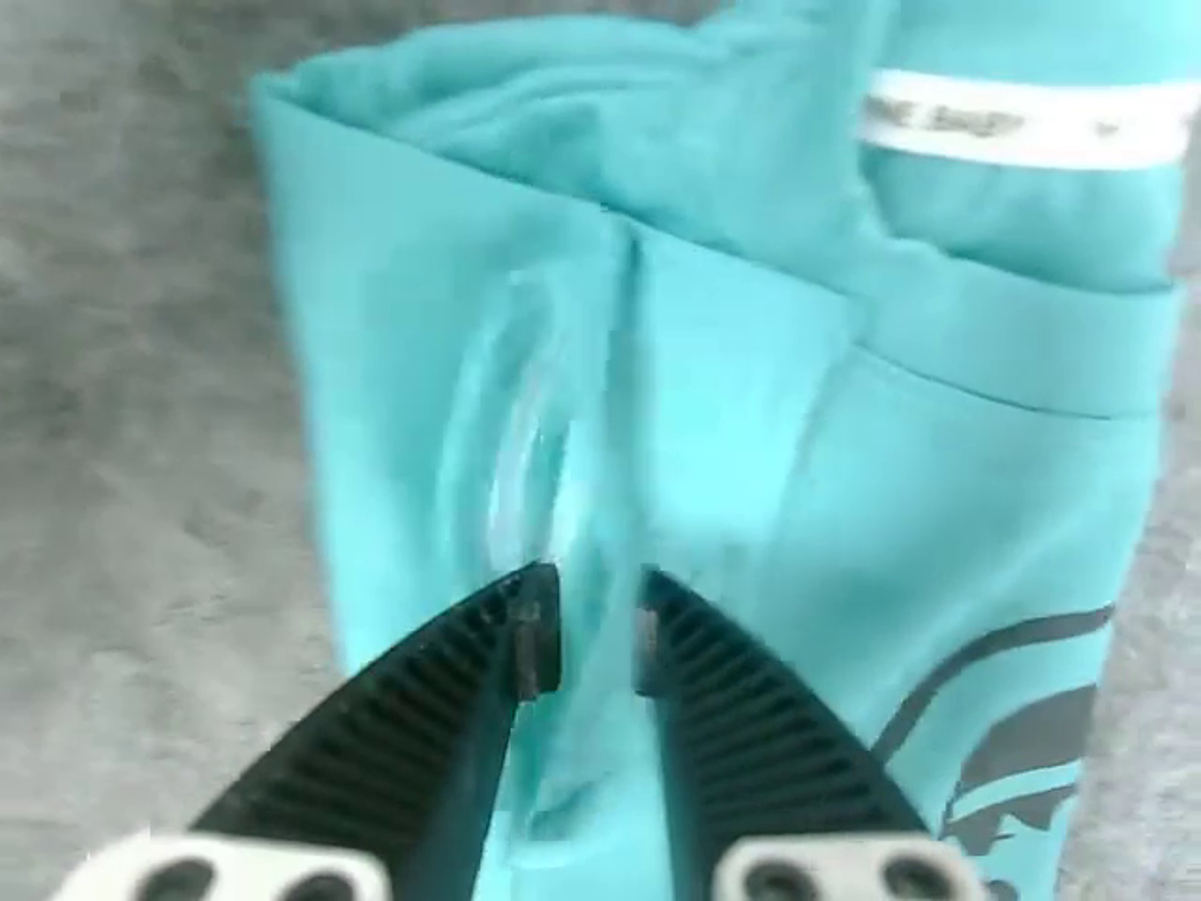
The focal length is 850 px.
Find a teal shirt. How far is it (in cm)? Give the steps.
Location: (789, 430)
Edges: (312, 450), (1158, 450)
Apparent span = 1158 - 312 = 846 px
Actual span ~ 14.2 cm
Distance from the camera = focal length * actual span / apparent span = 850 * 14.2 / 846 = 14.3 cm
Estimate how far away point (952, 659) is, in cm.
15.2
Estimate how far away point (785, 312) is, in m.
0.14
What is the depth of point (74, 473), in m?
0.16
